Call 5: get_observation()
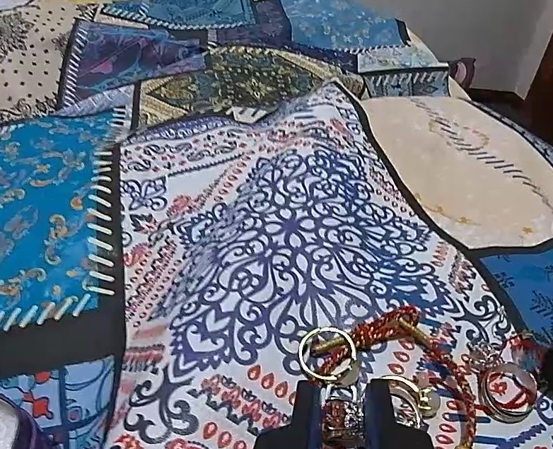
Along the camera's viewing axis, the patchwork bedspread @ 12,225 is 23 cm out.
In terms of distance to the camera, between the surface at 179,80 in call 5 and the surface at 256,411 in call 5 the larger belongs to the surface at 179,80 in call 5.
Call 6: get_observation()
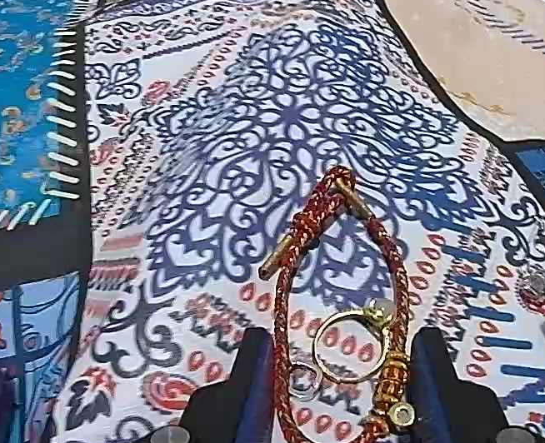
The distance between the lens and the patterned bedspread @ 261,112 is 17 cm.
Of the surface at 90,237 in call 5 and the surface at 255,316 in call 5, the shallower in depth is the surface at 255,316 in call 5.
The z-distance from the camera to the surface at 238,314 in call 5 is 15 cm.
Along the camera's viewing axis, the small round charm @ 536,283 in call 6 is 14 cm out.
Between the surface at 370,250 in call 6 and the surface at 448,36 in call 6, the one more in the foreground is the surface at 370,250 in call 6.
